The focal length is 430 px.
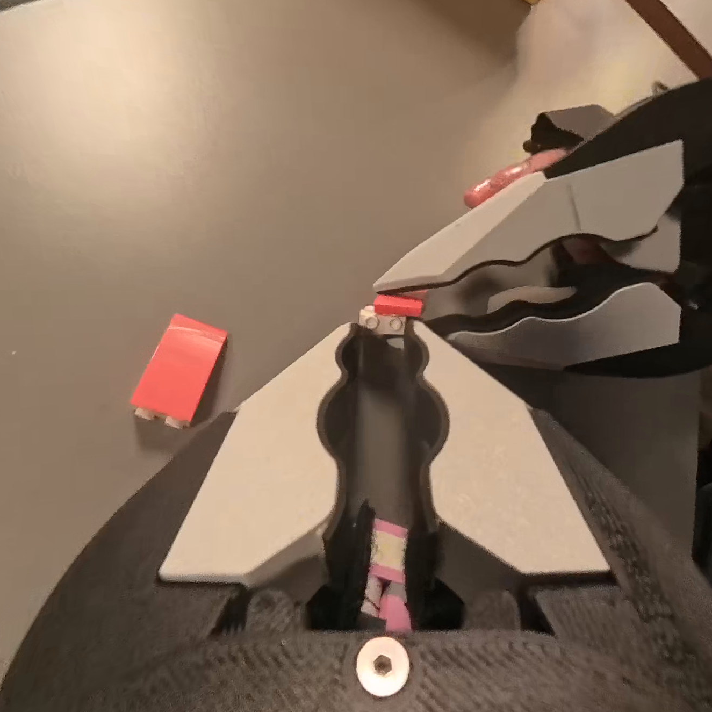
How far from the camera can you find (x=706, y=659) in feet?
0.163

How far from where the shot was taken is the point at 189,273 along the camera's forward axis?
0.149 metres

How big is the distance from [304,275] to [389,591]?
113mm

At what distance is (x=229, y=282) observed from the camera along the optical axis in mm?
153

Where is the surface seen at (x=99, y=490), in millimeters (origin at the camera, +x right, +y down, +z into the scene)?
(-68, 36, 121)

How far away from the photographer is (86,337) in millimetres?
132

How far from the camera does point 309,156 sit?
18.2cm

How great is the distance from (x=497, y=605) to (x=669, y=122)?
14.2 centimetres

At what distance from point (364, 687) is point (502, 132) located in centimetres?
26.1

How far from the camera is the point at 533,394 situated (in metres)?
0.190

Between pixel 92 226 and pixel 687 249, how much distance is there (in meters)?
0.194

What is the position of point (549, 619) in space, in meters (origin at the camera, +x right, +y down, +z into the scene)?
(0.027, 0.036, 0.056)

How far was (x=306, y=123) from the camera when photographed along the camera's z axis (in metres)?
0.187

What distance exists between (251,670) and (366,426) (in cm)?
10.8

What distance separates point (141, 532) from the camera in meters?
0.071

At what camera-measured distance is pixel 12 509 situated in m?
0.113

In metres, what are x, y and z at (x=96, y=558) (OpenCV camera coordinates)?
(-0.039, 0.031, 0.067)
